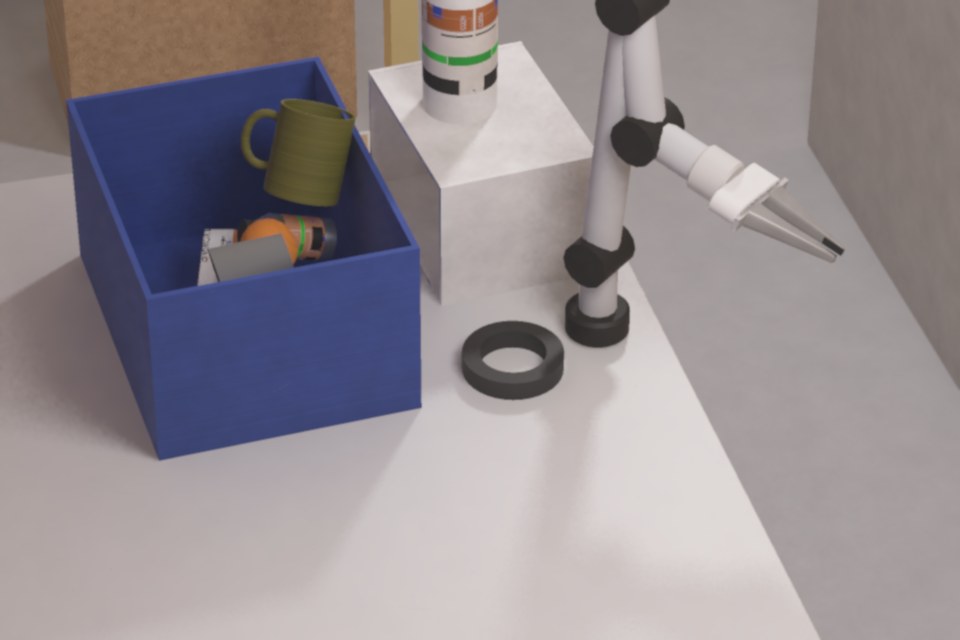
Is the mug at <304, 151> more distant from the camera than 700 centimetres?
No
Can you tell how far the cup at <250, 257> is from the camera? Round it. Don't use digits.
Three hundred forty-seven centimetres
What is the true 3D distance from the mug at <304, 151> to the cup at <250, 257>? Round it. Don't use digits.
Sixteen centimetres
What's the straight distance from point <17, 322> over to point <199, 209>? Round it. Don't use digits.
Twenty-seven centimetres
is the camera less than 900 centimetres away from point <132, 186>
Yes
